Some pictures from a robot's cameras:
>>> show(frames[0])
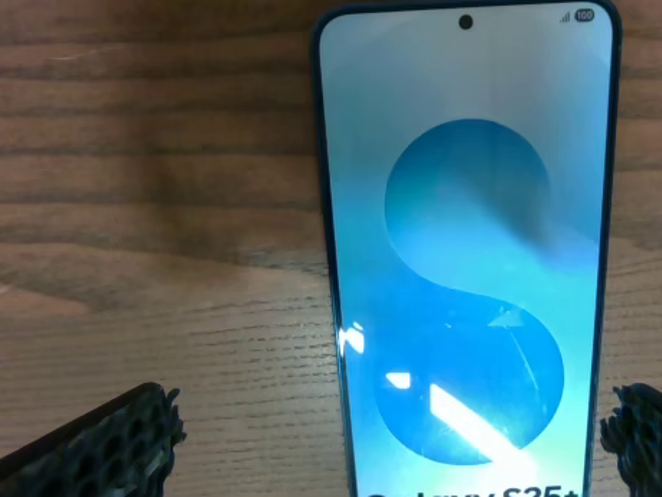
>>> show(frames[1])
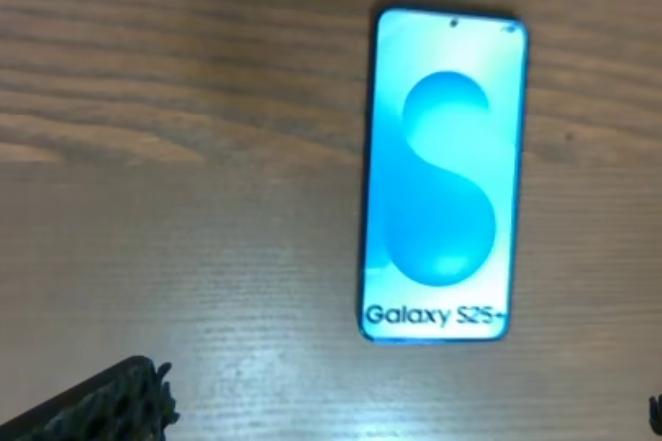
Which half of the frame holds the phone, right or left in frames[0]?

right

